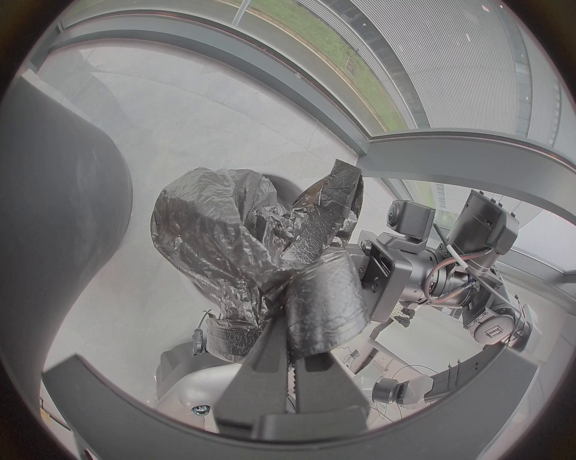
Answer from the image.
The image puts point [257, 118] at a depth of 358mm.
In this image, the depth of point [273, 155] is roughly 417mm.
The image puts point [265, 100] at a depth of 349mm.
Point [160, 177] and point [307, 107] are 454mm apart.
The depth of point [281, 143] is 417mm.
